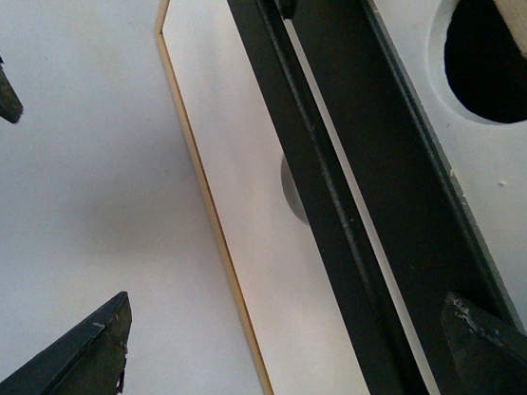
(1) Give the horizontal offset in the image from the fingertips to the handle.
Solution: 0.013 metres to the right
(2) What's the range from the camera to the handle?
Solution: 0.093 metres
